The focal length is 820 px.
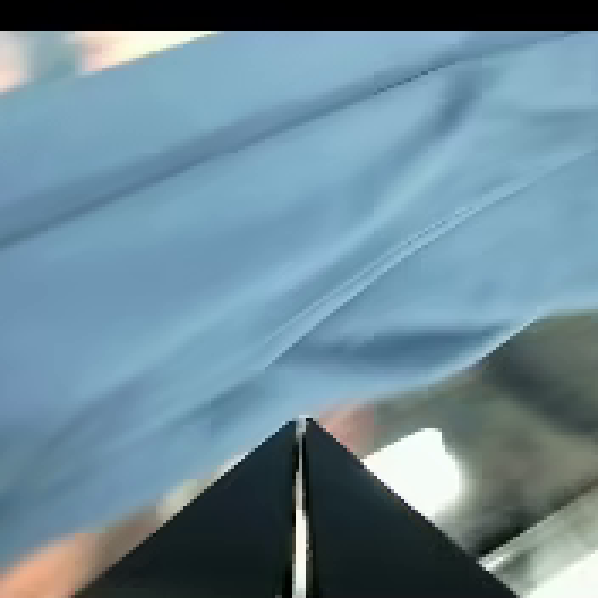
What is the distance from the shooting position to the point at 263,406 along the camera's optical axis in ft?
0.989

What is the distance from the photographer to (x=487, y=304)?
332mm

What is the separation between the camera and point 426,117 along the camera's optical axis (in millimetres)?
292

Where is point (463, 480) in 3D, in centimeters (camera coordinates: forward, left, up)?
(36.1, -7.3, -8.1)

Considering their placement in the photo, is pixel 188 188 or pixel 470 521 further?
pixel 470 521

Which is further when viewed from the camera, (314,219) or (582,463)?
(582,463)

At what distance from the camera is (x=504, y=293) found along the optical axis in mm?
334

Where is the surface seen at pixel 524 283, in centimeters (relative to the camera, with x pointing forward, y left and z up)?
(33.8, -9.3, 0.6)

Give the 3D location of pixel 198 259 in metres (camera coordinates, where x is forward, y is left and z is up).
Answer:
(0.271, 0.033, 0.013)

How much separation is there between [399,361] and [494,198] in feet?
0.240

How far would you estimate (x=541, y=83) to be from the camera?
30.9cm

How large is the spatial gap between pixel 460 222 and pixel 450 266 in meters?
0.018

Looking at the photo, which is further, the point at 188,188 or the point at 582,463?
the point at 582,463

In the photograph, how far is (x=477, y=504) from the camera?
14.53 inches

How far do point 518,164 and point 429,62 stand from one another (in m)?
0.058

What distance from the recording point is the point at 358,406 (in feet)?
1.052

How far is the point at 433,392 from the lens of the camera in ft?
1.102

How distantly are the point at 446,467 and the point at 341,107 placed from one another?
0.542 ft

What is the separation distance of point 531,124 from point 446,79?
0.143ft

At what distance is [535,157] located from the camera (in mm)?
319

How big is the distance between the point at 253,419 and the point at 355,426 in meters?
0.046
